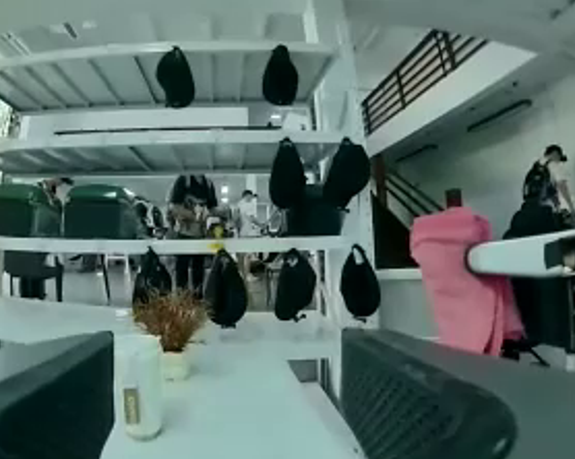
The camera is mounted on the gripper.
Query: Check whether the distance from the camera to point (x=474, y=263) is below 18 centimeters. Return a boolean.
Result: false
Query: What's the z-distance of point (x=507, y=54) from the camera?
Result: As far as I can tell, point (x=507, y=54) is 305 centimeters from the camera.
Query: If you stretched a string from point (x=180, y=381) straight to point (x=110, y=98), how long would it be?
Result: In the real scene, point (x=180, y=381) and point (x=110, y=98) are separated by 154 centimeters, point to point.
Query: distance camera point (x=240, y=439)
Result: The photo places point (x=240, y=439) at a depth of 54 centimeters.
Query: Which of the two, point (x=460, y=38) or point (x=110, y=98), is further from the camera?
Result: Out of point (x=460, y=38) and point (x=110, y=98), the one further from the camera is point (x=460, y=38).
Query: does point (x=180, y=381) sit closer to the lens than point (x=365, y=7) does
Return a boolean.
Result: true
